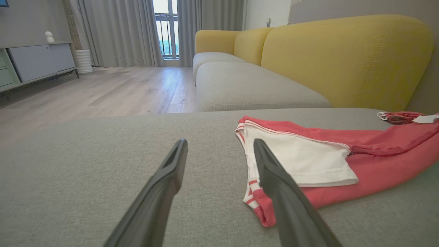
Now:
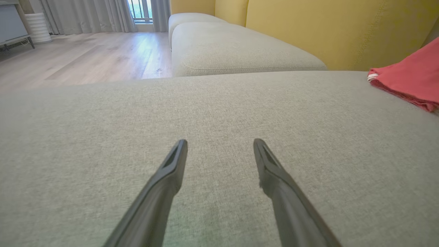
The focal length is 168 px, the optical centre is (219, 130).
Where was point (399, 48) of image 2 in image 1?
[395, 87]
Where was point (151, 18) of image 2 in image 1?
[177, 55]
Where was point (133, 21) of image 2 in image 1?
[162, 57]
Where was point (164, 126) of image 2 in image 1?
[202, 146]
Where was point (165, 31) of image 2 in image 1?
[189, 66]
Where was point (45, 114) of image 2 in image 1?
[126, 135]
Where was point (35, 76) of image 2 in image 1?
[80, 102]
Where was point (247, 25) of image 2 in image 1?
[261, 64]
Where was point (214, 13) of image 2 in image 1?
[233, 53]
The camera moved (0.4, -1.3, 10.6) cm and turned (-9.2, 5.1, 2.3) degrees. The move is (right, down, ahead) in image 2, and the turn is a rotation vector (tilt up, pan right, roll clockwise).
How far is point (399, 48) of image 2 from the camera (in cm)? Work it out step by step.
Match in image 1: (395, 87)
Lens distortion: too large to triangulate
Depth by eye ≈ 53.5 cm
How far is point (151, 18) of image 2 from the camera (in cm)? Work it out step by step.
Match in image 1: (177, 55)
Lens distortion: small
Corrected for the turn = (177, 55) rotated by (9.2, -5.1, -2.3) degrees = (152, 19)
Shift in x = 152 - 151 = 1 px, too small to triangulate
Depth by eye ≈ 299.7 cm
